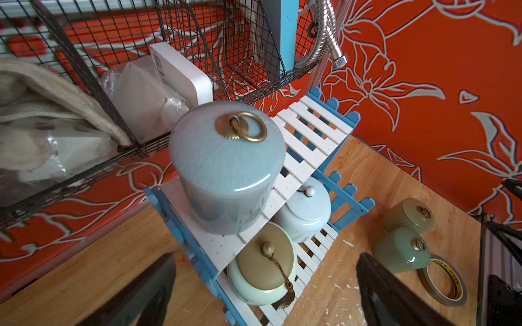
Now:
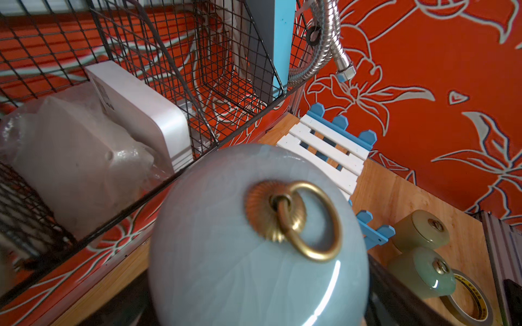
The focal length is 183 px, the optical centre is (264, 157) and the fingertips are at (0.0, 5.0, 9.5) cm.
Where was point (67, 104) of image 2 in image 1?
[139, 68]
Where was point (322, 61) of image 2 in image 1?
[319, 50]
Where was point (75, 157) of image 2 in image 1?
[144, 99]
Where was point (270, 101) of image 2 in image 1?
[276, 81]
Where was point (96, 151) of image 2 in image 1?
[157, 97]
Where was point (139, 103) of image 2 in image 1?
[182, 70]
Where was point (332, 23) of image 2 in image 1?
[326, 20]
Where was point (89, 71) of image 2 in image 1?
[151, 47]
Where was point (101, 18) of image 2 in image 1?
[162, 11]
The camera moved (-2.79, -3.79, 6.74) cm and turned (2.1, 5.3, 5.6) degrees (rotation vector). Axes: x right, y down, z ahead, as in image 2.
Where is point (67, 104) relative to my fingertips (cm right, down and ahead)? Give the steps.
Same point in image 1: (139, 68)
Lens distortion: small
Corrected for the turn = (139, 68) rotated by (-2.1, -5.3, -5.6) degrees = (106, 84)
Disparity in x = 106 - 67 = 39 px
Pixels from centre = 106 - 264 = -158 px
Depth = (focal length · move right - pixels from centre · move ahead) / disparity = (183 · (-2.79) - (-158) · 6.74) / 39 = (-510.57 - (-1064.92)) / 39 = 554.35 / 39 = 14.2 cm
Right of the camera ≈ -15.3 cm
Down from the camera ≈ -3.9 cm
From the fingertips = (right, down, depth) - fingertips = (-15.3, -3.9, 14.2) - (0.0, 5.0, 9.5) = (-15.3, -8.9, 4.7) cm
Would closing now pinch that exact spot? no
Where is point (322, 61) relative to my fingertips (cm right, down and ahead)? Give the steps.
Same point in image 1: (319, 50)
Lens distortion: small
Corrected for the turn = (319, 50) rotated by (-2.1, -5.3, -5.6) degrees = (290, 57)
Disparity in x = 290 - 322 = -32 px
Pixels from centre = 290 - 264 = 26 px
Depth = (focal length · move right - pixels from centre · move ahead) / disparity = (183 · (-2.79) - 26 · 6.74) / (-32) = (-510.57 - 175.24) / (-32) = -685.81 / (-32) = 21.4 cm
Right of the camera ≈ 6.8 cm
Down from the camera ≈ -10.6 cm
From the fingertips = (right, down, depth) - fingertips = (6.8, -10.6, 21.4) - (0.0, 5.0, 9.5) = (6.8, -15.6, 11.9) cm
Would closing now pinch that exact spot? no
